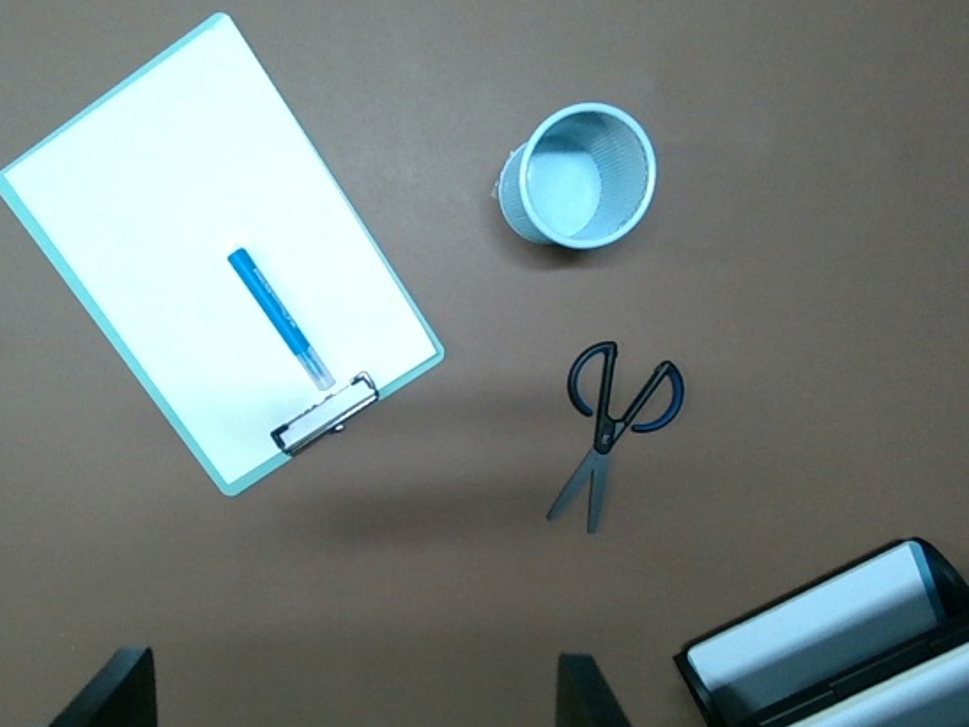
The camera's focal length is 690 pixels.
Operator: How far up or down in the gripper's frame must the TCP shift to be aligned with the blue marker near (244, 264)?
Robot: Up: 13.9 cm.
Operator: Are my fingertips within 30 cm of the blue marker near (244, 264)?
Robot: No.
